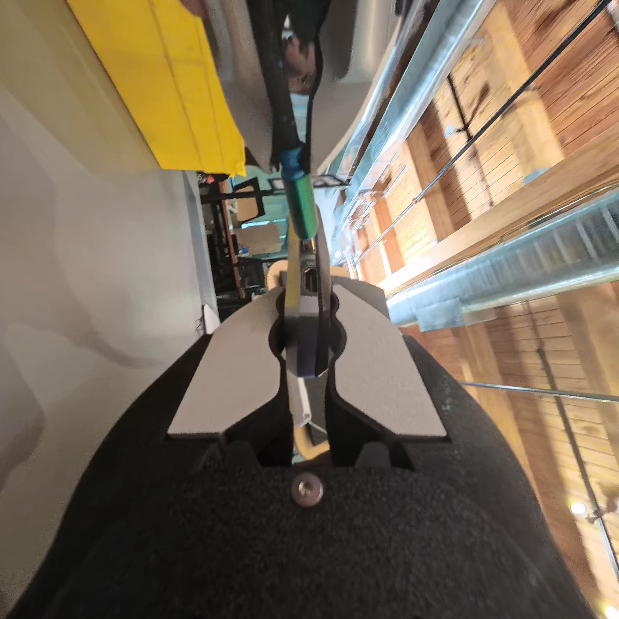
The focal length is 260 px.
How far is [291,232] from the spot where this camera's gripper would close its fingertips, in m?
0.04

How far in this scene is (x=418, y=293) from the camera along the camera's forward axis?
299.5cm

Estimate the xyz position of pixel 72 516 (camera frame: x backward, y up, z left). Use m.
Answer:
(-0.048, -0.039, 0.044)

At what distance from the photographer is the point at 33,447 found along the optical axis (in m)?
0.09

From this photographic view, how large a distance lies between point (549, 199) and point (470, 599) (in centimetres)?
257.4

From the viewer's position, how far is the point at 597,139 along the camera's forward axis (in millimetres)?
1548

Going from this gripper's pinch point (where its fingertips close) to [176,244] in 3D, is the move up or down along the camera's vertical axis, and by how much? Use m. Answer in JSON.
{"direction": "up", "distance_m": 0.073}

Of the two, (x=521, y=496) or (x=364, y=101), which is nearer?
(x=521, y=496)

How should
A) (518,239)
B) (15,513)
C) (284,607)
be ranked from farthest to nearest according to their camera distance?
1. (518,239)
2. (15,513)
3. (284,607)

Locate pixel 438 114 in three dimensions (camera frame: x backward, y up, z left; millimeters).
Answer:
(-3312, 2485, -1651)

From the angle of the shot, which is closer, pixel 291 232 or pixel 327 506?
pixel 327 506

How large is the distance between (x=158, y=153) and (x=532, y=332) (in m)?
3.44

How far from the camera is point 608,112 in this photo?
187.5 centimetres

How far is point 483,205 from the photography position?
294.0cm

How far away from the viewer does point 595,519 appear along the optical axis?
2.33m

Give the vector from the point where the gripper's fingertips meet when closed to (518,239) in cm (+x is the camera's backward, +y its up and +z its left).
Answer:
(-168.5, 48.1, -147.4)

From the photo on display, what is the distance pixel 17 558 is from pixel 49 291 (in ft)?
0.30

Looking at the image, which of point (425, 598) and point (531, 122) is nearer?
point (425, 598)

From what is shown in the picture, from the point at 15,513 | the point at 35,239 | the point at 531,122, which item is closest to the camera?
the point at 15,513

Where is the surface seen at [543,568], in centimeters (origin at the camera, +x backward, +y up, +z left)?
(-4.3, -4.3, -3.9)

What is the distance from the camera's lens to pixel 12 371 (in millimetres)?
87

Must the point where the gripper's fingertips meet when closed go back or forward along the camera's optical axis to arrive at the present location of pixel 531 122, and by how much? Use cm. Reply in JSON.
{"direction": "forward", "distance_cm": 202.7}

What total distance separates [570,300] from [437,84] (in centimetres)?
251.6

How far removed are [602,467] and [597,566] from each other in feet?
3.48

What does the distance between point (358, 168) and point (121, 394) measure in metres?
4.86

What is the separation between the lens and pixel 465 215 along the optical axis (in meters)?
3.21

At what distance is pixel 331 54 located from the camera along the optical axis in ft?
0.28
